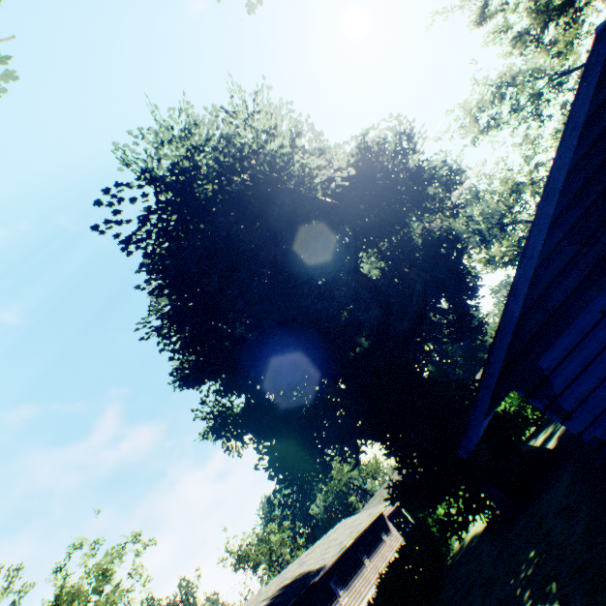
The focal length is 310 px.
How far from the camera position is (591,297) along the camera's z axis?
15.0 feet

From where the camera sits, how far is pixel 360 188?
1649 centimetres

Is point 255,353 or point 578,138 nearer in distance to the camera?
point 578,138

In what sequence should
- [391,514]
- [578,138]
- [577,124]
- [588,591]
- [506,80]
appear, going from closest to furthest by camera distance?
1. [577,124]
2. [578,138]
3. [588,591]
4. [506,80]
5. [391,514]

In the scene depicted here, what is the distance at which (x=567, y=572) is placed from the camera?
7976 millimetres

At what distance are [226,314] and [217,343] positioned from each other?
2.76 m

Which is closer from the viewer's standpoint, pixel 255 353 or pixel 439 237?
pixel 255 353

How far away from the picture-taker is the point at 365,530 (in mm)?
31314

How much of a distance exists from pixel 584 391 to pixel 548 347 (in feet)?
2.37

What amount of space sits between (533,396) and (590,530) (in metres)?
7.54

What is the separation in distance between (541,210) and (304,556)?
1419 inches

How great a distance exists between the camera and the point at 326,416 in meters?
20.8

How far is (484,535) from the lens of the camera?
15961mm

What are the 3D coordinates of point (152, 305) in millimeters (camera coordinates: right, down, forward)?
(-13119, 198, 27026)

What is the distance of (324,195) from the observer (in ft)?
55.1

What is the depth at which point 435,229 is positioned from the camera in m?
24.9

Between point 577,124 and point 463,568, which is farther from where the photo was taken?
point 463,568

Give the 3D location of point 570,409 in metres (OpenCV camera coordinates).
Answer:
(3.88, 1.54, 4.48)

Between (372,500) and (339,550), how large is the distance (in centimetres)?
2533

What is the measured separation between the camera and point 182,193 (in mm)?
13692

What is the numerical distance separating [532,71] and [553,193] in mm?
30351

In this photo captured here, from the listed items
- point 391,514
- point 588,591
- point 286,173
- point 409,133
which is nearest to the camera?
point 588,591

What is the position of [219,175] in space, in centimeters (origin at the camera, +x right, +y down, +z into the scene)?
(-287, -435, 1058)
